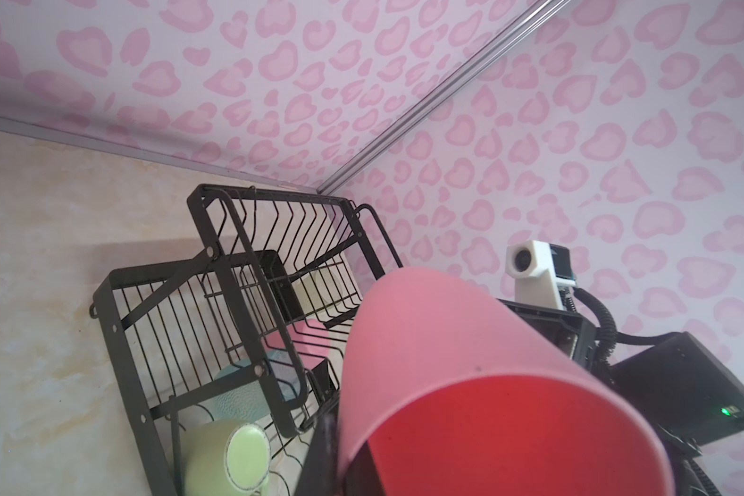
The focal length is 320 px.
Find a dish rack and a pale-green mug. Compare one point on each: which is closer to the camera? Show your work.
Dish rack: at (204, 354), depth ≈ 46.5 cm
Pale-green mug: at (227, 446), depth ≈ 30.8 cm
Depths: 30.8 < 46.5
Answer: pale-green mug
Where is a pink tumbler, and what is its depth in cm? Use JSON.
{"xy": [506, 444], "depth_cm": 11.5}
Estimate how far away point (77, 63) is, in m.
0.41
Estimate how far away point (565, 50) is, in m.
0.67
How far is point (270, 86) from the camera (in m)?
0.57
